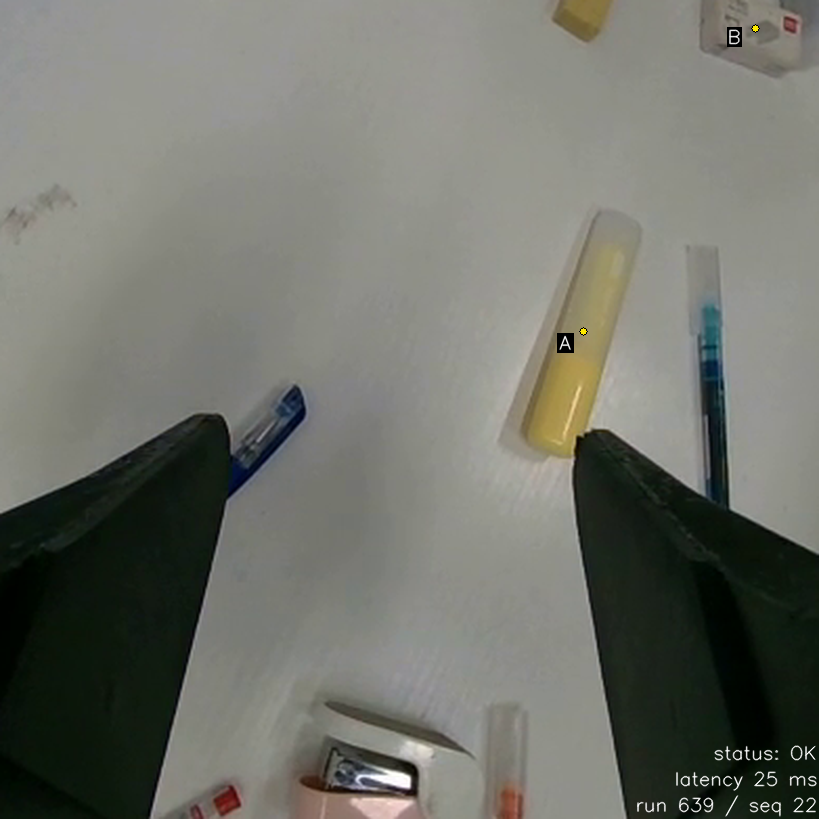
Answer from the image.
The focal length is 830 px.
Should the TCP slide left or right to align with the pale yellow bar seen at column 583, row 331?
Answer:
Right.
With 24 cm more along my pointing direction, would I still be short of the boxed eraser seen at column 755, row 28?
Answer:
Yes.
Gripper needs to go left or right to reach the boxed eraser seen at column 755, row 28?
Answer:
Right.
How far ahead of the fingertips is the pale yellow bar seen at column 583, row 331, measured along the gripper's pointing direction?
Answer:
About 15.2 cm.
